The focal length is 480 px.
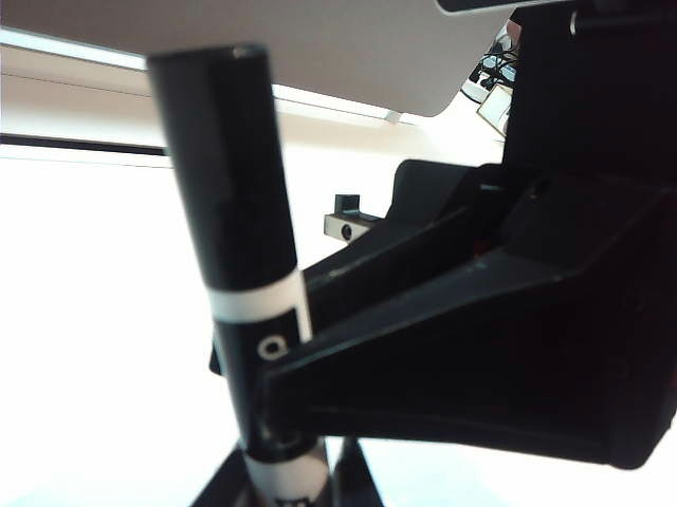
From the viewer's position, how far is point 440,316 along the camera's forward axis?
0.08m

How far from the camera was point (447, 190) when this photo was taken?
12.9 cm

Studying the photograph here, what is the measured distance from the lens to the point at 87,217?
0.30m

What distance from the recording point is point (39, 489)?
0.19 meters

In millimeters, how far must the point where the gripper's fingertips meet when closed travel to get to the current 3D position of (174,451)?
157

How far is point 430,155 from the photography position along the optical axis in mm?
717

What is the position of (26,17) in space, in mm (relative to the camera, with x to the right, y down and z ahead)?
(-255, -189, 379)

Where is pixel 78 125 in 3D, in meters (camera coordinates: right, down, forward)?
(-0.205, -0.099, 0.368)

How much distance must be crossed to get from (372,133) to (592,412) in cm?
60.3

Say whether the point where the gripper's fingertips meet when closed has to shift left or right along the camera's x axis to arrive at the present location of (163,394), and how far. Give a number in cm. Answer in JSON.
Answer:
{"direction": "left", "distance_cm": 8.3}

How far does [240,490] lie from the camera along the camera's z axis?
0.255 feet

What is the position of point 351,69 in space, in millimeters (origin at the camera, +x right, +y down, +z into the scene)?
(5, -235, 609)

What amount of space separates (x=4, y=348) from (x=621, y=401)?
248mm

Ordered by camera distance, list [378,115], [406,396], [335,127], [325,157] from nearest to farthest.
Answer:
1. [406,396]
2. [325,157]
3. [335,127]
4. [378,115]

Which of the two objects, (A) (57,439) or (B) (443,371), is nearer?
(B) (443,371)

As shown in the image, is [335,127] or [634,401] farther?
[335,127]

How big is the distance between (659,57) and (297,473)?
0.11 m

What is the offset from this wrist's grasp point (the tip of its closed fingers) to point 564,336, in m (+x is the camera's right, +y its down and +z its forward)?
(0.054, -0.021, 0.005)

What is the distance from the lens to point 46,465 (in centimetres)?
19.6

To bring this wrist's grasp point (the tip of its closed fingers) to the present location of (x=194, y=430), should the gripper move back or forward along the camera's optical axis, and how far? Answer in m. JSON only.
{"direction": "forward", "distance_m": 0.142}

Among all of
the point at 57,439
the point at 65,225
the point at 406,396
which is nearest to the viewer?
the point at 406,396

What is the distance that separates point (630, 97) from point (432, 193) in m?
0.05

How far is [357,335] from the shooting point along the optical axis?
2.92 inches

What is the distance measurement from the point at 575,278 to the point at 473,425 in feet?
0.10

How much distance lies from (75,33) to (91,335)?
11.76 inches

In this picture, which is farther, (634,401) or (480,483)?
(480,483)

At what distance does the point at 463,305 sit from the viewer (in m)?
0.08
